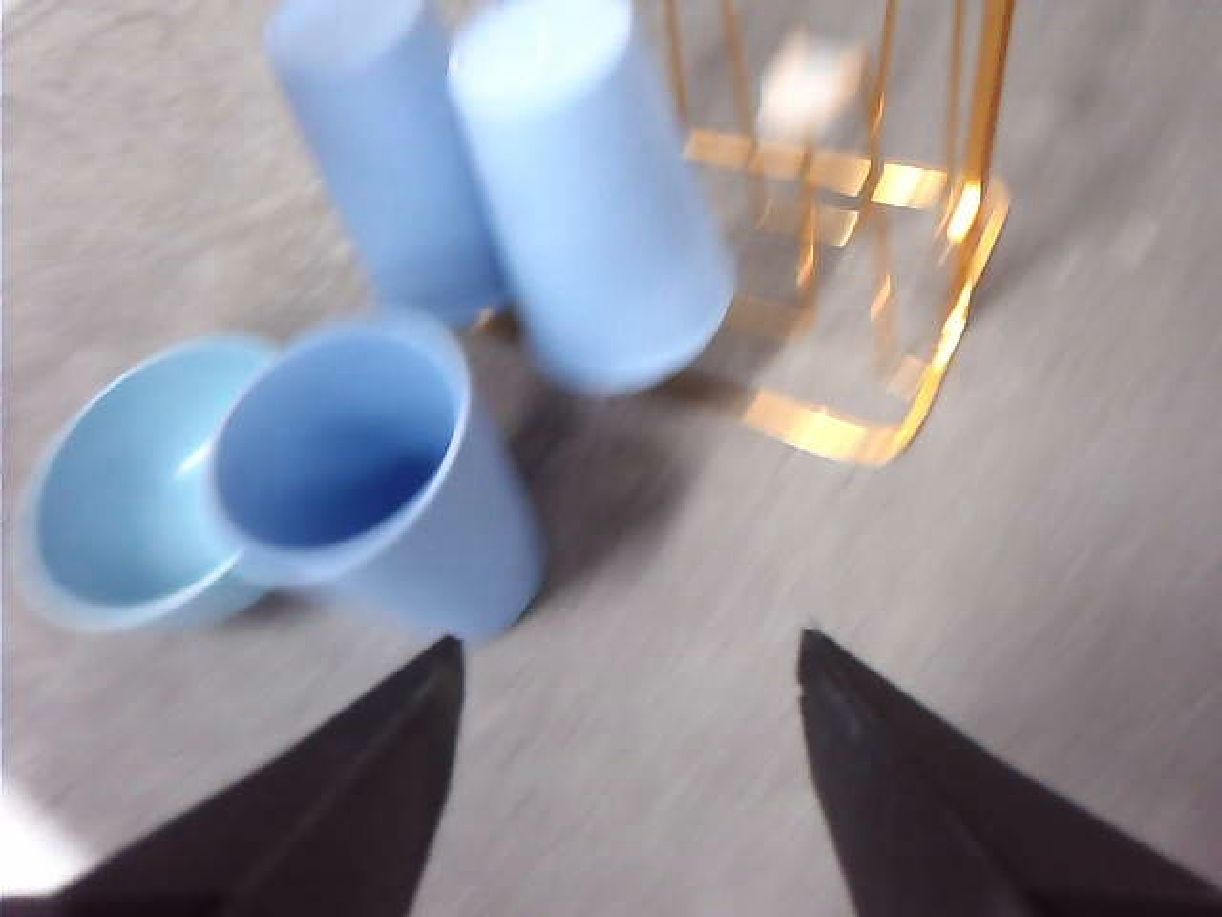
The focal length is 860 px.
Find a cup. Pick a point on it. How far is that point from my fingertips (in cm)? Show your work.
Where the fingertips would meet: at (633, 662), depth ≈ 12.3 cm
Cup: at (367, 486), depth ≈ 31.8 cm
Ahead = object depth - fingertip depth = 31.8 - 12.3 = 19.5 cm
Right of the fingertips ≈ -9.6 cm
Down from the fingertips ≈ -1.8 cm
Distance = √(ahead² + right² + down²) = √(19.5² + (-9.6)² + (-1.8)²) = 21.8 cm
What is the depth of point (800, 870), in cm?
26.4
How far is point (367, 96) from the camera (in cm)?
27.7
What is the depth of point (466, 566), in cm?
26.9
